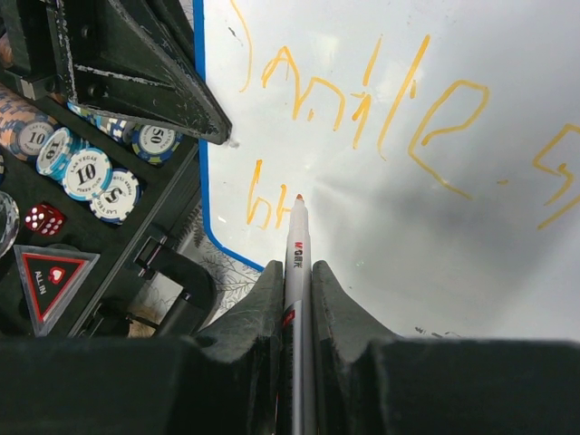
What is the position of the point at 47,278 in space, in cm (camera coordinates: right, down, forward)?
(-17.3, 4.4, 28.2)

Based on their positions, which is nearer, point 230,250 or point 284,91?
point 284,91

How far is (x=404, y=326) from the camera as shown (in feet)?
0.77

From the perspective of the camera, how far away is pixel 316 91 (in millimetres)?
172

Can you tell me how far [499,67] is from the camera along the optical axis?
0.13 metres

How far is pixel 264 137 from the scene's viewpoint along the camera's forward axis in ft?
0.66

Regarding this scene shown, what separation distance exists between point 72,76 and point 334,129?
5.29 inches

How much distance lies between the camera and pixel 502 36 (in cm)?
12.8

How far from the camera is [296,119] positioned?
0.19 m

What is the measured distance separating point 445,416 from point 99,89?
9.10 inches

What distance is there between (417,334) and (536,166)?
126mm

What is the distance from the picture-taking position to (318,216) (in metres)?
0.21

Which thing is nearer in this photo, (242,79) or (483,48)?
(483,48)

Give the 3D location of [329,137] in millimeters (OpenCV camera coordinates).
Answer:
(18, -37, 182)

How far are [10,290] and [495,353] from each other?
35.0 cm

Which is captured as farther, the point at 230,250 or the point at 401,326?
the point at 230,250

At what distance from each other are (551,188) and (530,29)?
0.06 m

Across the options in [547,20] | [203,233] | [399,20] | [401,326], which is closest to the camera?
[547,20]

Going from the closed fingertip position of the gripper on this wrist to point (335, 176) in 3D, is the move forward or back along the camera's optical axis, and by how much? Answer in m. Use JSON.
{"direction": "forward", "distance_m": 0.044}

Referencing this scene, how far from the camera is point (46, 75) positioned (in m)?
0.20

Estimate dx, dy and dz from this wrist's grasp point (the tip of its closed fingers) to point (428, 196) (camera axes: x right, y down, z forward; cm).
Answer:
(5.9, -3.0, 2.5)

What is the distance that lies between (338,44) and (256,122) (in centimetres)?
6.0

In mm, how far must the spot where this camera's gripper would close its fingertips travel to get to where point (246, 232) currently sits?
113

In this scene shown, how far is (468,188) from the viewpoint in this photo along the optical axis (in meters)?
0.16

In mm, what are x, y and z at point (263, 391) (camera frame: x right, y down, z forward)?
(-5, 33, 73)

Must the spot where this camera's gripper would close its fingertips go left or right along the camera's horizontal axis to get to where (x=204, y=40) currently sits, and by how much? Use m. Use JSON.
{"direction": "left", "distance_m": 0.044}

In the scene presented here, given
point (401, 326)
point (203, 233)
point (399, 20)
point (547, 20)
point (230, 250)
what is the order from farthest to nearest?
point (203, 233), point (230, 250), point (401, 326), point (399, 20), point (547, 20)
